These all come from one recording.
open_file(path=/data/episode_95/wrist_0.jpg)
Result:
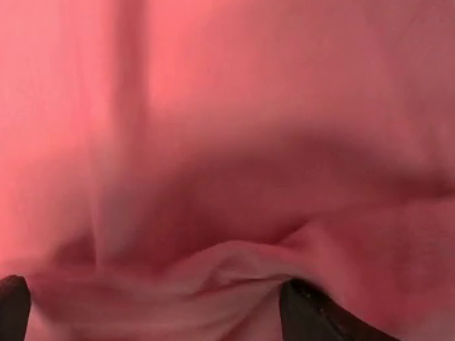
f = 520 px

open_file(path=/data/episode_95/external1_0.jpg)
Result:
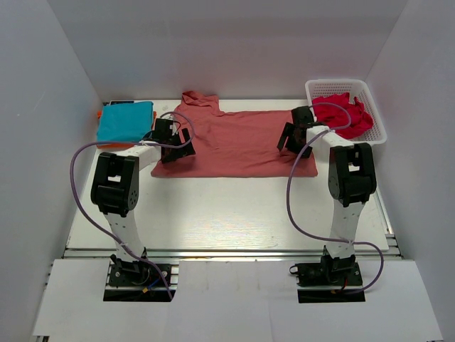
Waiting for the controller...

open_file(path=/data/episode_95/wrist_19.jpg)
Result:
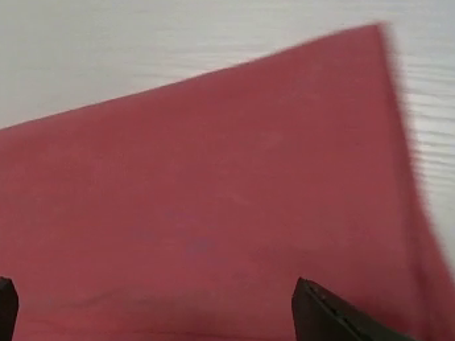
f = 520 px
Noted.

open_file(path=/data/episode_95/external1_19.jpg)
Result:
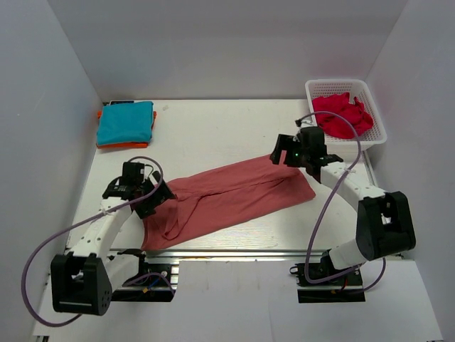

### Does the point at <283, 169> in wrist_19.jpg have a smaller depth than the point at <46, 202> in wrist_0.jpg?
no

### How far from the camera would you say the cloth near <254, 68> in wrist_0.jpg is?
13.9 cm

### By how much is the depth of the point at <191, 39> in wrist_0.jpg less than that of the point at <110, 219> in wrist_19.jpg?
11.4 cm

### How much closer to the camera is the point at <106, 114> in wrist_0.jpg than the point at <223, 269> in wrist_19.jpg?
9.3 cm

